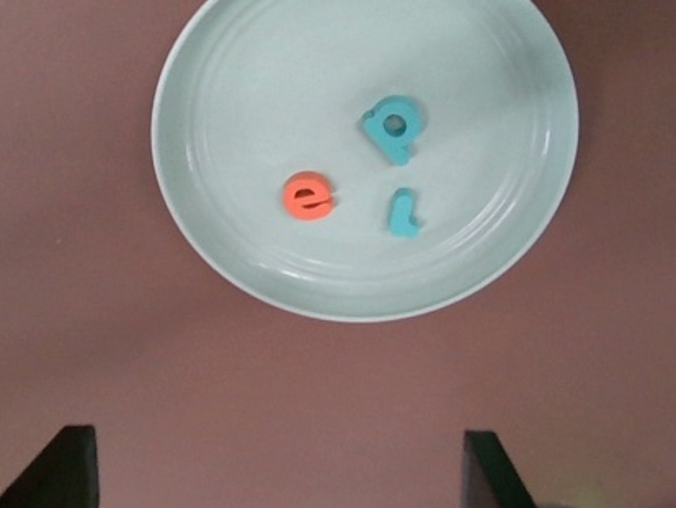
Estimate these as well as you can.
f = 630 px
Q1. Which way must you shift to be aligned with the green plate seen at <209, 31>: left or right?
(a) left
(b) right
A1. a

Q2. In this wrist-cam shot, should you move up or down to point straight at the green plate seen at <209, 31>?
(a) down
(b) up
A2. b

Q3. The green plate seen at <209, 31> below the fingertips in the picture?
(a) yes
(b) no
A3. b

